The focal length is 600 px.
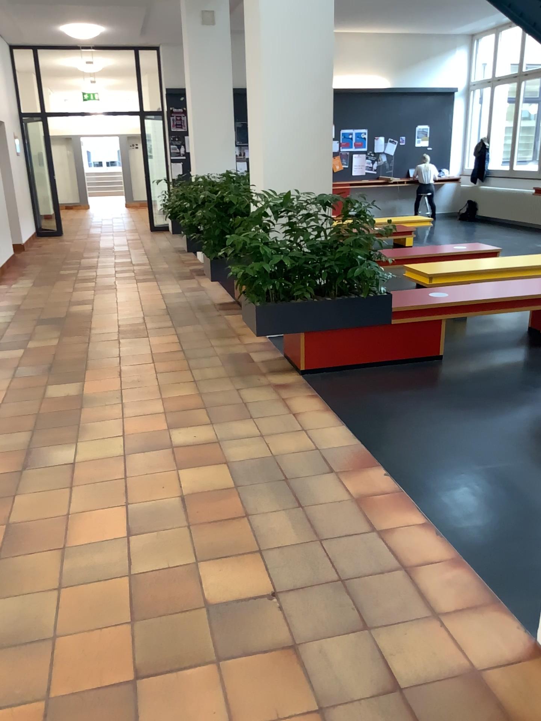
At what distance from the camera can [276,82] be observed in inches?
180

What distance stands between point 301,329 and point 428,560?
6.85 feet

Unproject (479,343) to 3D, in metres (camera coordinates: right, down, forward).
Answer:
(1.69, -0.07, 4.82)

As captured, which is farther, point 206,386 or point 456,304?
point 456,304

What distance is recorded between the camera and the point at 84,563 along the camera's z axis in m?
2.32

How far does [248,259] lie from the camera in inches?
162

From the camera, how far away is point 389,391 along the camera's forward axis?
3936 millimetres

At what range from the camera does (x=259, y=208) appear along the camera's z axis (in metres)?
4.29

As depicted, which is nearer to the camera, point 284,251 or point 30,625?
point 30,625

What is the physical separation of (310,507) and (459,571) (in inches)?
27.6

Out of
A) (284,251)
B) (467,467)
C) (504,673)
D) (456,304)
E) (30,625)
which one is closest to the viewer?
(504,673)

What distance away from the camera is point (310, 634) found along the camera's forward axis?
1.95 metres

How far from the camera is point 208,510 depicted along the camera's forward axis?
2666 mm

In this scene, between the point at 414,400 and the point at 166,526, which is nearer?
the point at 166,526

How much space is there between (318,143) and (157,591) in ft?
12.3

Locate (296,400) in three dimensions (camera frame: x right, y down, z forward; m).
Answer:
(0.17, 0.30, 3.85)

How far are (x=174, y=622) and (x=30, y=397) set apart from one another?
7.95ft

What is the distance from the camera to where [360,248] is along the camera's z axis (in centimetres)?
412

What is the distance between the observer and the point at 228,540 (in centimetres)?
244

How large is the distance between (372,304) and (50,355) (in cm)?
255

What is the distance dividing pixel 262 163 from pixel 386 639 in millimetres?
3747

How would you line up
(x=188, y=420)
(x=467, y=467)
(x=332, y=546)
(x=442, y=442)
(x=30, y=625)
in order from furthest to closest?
(x=188, y=420) → (x=442, y=442) → (x=467, y=467) → (x=332, y=546) → (x=30, y=625)

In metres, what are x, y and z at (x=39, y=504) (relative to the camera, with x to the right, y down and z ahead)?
(-1.05, 0.69, 2.74)
